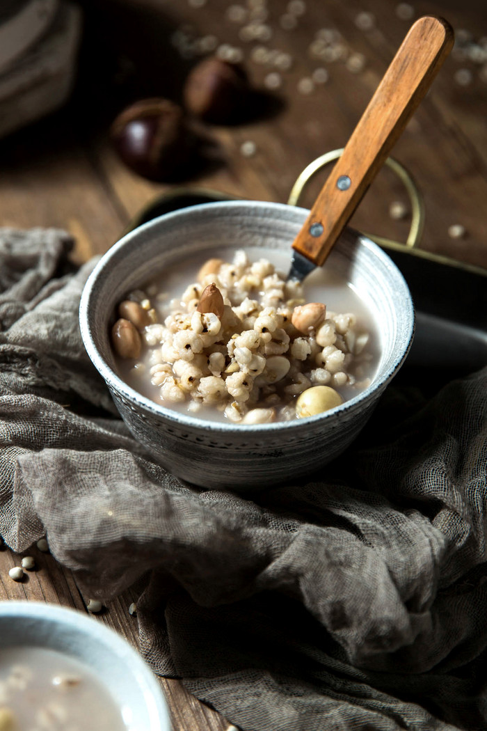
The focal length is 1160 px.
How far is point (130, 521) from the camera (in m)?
0.37
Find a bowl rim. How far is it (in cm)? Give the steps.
Pixel: (216, 425)
Edge pixels: (82, 319), (412, 340)
Apparent size = √((412 − 82)² + (340 − 319)²) = 331 px
Physical size ≈ 10.9 cm
Depth = focal length × physical size ÷ apparent size = 1160 × 10.9 ÷ 331 = 38.2 cm
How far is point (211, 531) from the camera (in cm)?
36.9
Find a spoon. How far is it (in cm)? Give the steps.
Pixel: (373, 140)
Edge pixels: (292, 278), (441, 17)
Apparent size = √((441 − 292)² + (278 − 17)²) = 301 px
Physical size ≈ 10.7 cm
Depth = focal length × physical size ÷ apparent size = 1160 × 10.7 ÷ 301 = 41.2 cm
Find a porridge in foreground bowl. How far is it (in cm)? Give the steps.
Pixel: (245, 341)
Edge pixels: (111, 337), (376, 346)
Apparent size = √((376 − 111)² + (346 − 337)²) = 265 px
Physical size ≈ 9.2 cm
Depth = focal length × physical size ÷ apparent size = 1160 × 9.2 ÷ 265 = 40.3 cm
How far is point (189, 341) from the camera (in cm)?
38.2
